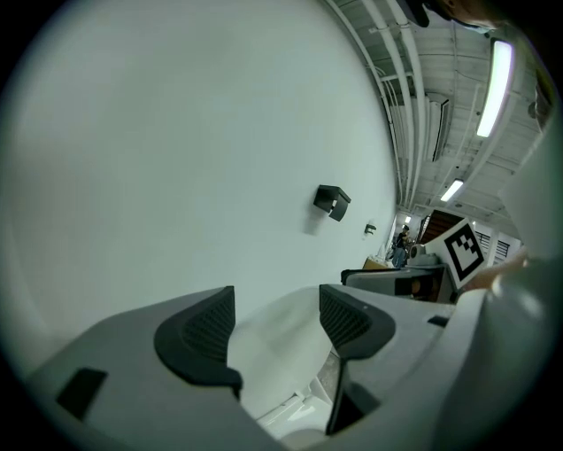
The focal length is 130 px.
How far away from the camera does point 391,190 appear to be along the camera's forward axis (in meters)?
2.223

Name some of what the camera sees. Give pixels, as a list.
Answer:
- white lid (278,346)

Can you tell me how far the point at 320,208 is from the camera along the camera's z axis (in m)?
0.630

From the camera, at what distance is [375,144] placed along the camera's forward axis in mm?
1031

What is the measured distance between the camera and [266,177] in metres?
0.415

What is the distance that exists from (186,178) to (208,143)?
0.104 meters

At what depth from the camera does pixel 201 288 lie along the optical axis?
371 millimetres

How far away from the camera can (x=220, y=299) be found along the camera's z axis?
69 millimetres

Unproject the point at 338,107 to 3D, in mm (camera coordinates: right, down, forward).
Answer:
(311, -636, 549)

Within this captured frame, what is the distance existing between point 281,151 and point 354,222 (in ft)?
3.032

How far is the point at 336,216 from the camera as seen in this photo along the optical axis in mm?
606

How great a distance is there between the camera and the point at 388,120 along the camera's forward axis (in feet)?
3.861

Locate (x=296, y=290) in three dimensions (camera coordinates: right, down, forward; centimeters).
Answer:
(8.6, 37.9, 74.0)

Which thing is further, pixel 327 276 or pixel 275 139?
pixel 327 276

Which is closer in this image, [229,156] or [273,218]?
[229,156]

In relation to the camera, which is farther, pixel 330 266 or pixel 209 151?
pixel 330 266

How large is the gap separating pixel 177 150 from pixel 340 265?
1292mm

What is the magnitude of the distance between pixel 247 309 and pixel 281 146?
2.207ft
